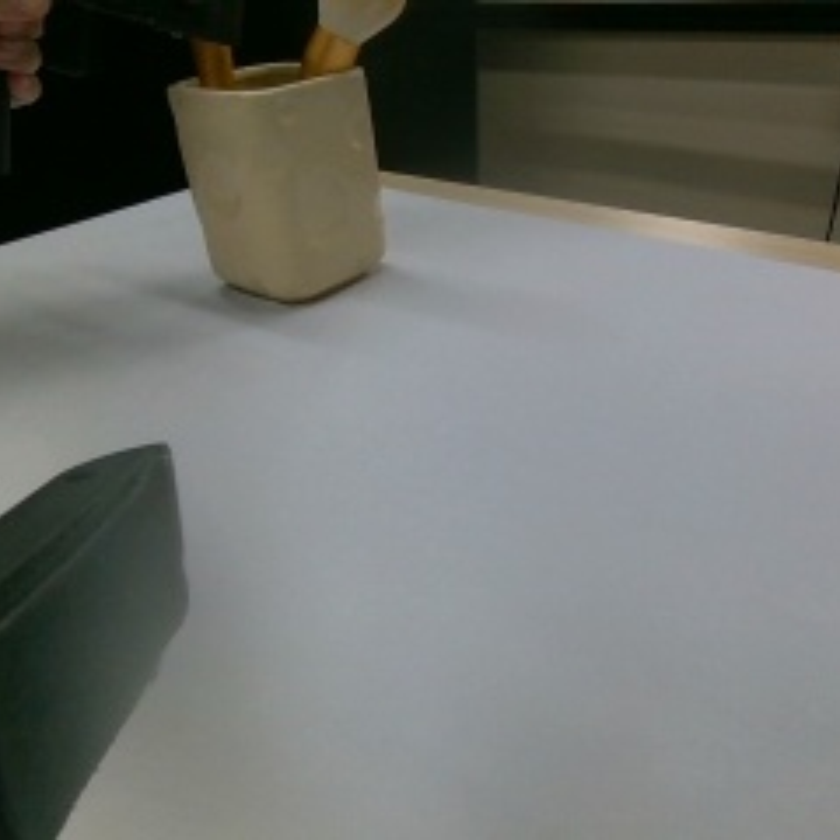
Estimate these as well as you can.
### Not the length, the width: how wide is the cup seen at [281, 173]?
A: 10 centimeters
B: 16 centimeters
A: 10 centimeters

